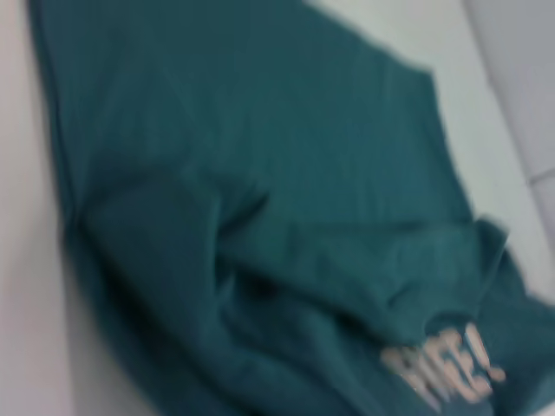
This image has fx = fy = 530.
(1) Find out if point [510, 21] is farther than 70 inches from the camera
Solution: Nope
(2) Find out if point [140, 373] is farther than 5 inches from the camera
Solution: Yep
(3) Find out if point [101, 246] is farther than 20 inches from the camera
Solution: Nope
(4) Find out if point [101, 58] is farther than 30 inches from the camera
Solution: Nope
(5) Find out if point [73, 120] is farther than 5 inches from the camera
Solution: Yep
